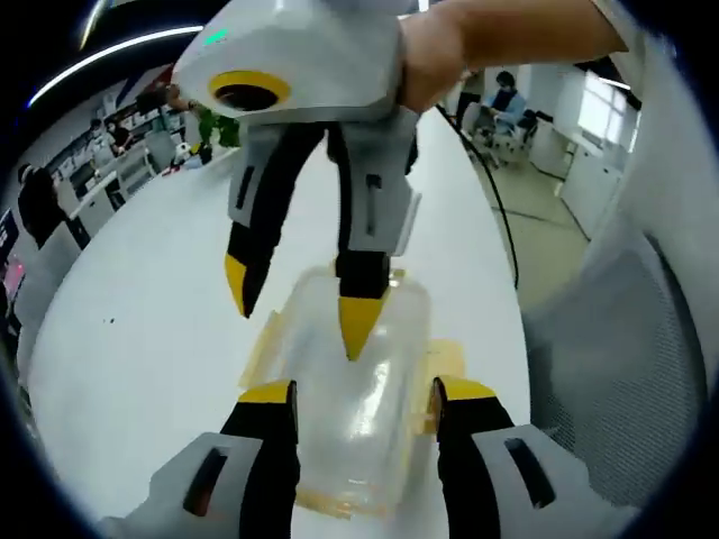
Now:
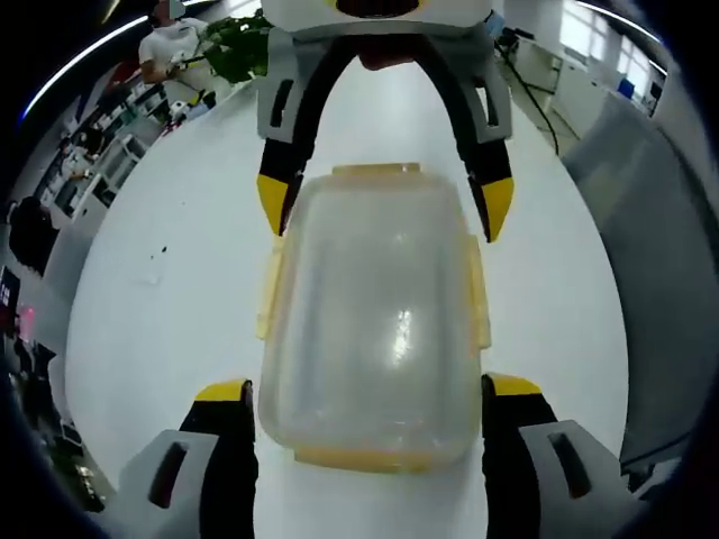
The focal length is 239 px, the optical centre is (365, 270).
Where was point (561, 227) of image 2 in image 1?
hidden
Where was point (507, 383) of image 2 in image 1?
on the gripper
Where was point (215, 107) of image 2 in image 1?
[210, 163]
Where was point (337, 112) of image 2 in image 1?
hidden
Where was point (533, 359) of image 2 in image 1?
out of view
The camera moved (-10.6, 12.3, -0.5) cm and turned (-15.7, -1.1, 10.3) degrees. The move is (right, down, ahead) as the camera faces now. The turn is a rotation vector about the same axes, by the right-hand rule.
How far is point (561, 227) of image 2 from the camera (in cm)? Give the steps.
In image 1: hidden, so can't triangulate
Depth ≈ 19.7 cm
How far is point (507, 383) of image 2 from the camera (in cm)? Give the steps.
In image 1: it moves with the camera, so can't triangulate
Depth ≈ 8.4 cm
